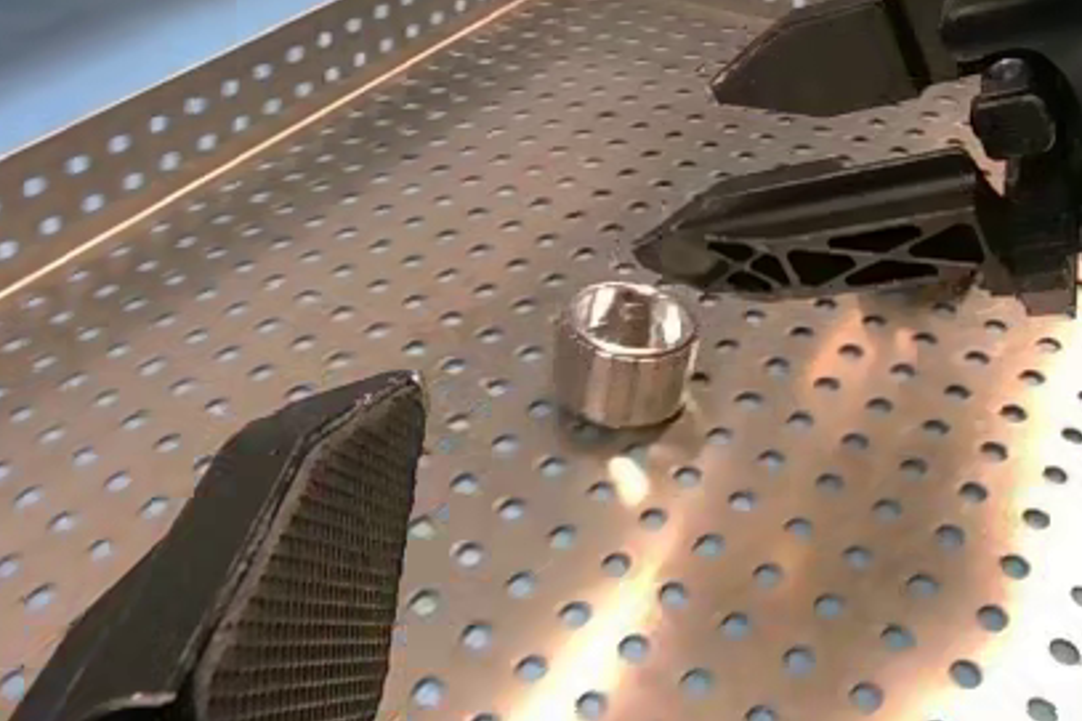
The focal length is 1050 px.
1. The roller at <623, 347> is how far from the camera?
The roller at <623, 347> sits about 25.7 cm away.
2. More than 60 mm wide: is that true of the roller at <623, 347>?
no
